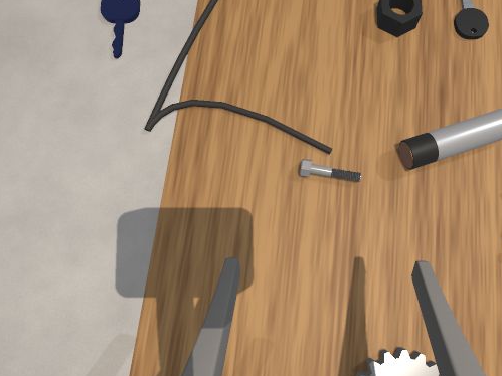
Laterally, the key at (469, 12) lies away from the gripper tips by 10 centimeters to the right.
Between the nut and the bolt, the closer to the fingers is the bolt.
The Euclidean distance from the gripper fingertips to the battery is 12 centimeters.
